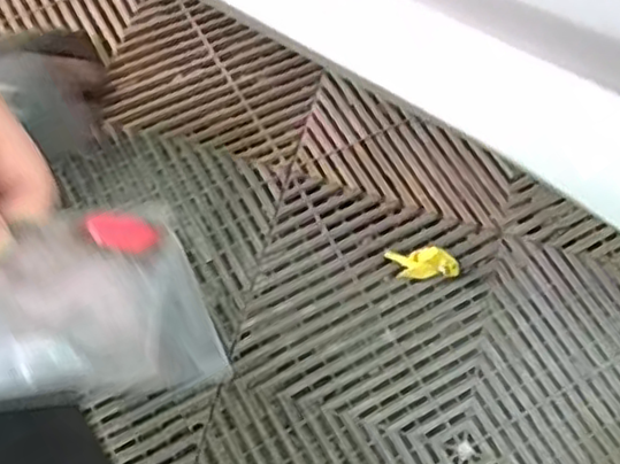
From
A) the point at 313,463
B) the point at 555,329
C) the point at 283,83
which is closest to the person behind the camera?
the point at 313,463

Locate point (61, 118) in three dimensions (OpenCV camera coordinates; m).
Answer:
(-0.206, -0.094, 0.632)

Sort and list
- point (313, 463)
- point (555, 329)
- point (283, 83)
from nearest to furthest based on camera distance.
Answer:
1. point (313, 463)
2. point (555, 329)
3. point (283, 83)

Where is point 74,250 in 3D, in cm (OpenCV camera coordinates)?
(-9.7, 0.8, 31.4)

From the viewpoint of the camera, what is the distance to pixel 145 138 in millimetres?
731

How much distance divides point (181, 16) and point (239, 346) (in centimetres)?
35.7

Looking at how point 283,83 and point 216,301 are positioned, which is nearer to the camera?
point 216,301

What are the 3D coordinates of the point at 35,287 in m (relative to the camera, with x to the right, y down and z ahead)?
(-0.108, 0.022, 0.298)

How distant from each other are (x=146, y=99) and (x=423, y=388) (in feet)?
1.246

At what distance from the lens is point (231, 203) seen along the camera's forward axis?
70.8cm

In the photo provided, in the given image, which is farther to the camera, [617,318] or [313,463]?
[617,318]

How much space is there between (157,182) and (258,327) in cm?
17.2

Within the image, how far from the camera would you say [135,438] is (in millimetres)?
617

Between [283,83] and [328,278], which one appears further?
[283,83]

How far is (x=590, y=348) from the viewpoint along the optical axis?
677 millimetres

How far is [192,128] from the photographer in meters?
0.742

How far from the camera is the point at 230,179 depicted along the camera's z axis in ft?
2.354

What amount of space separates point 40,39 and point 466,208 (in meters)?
0.404

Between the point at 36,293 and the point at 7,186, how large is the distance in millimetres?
54

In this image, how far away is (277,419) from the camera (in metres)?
0.631

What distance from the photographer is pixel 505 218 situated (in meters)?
0.722

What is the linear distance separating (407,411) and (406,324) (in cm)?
7.6

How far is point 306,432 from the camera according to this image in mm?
629
